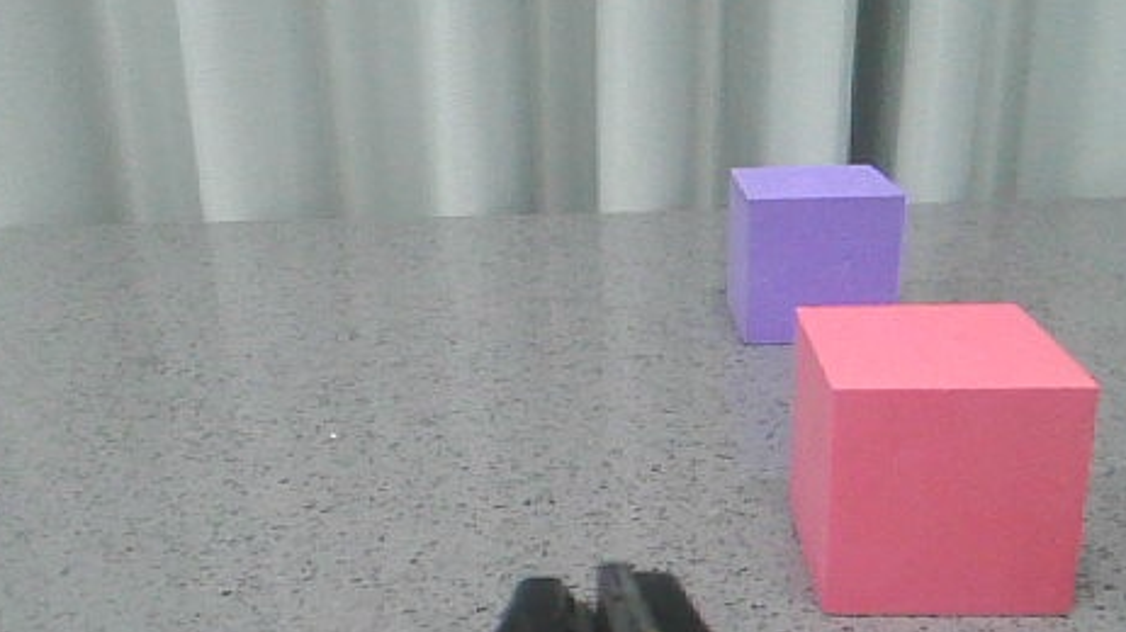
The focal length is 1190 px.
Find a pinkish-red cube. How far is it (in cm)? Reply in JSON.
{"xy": [942, 414], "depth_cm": 27.6}
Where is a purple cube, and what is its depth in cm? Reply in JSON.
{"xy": [813, 229], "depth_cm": 46.3}
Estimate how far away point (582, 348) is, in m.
0.482
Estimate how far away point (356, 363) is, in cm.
47.4
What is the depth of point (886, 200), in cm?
45.9
